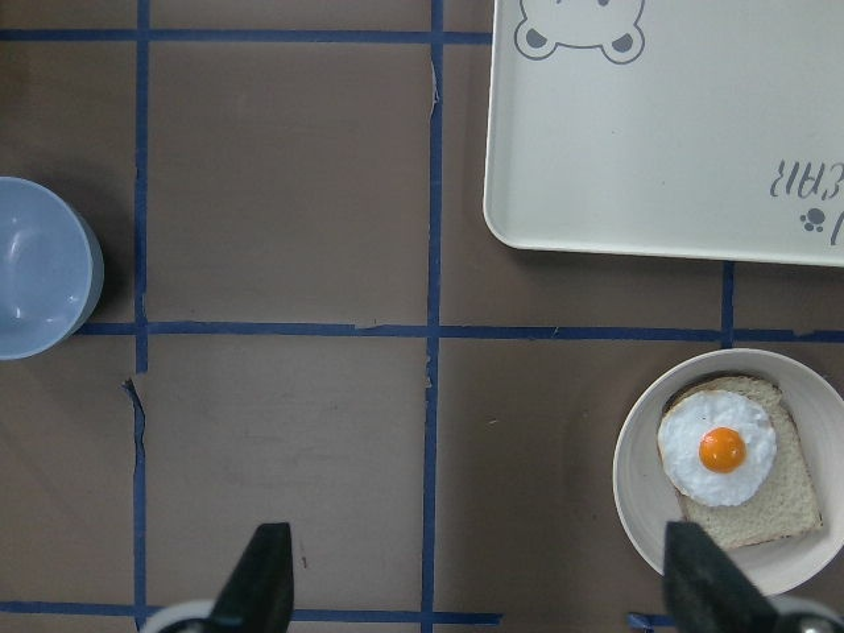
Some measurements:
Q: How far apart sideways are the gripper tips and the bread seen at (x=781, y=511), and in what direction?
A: For the bread seen at (x=781, y=511): 26.7 centimetres to the right.
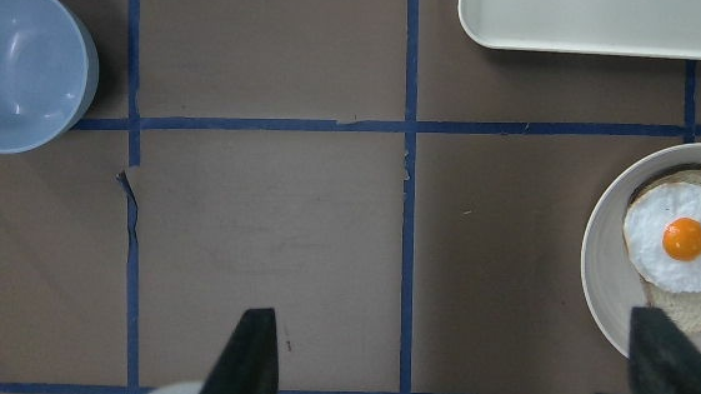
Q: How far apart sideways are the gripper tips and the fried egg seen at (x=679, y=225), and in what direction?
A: For the fried egg seen at (x=679, y=225): 21.0 centimetres to the right.
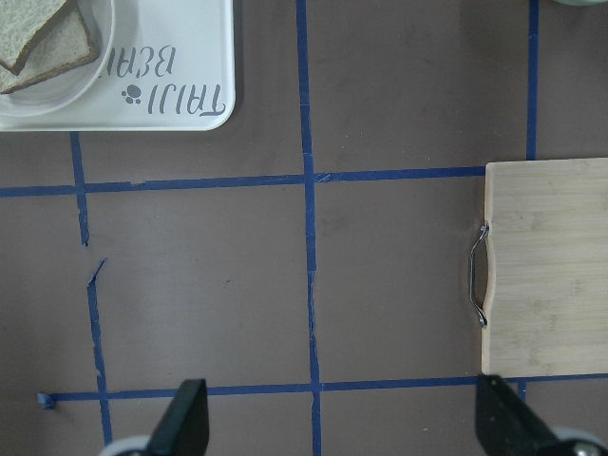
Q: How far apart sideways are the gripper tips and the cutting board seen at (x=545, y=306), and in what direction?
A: For the cutting board seen at (x=545, y=306): 24.7 centimetres to the right.
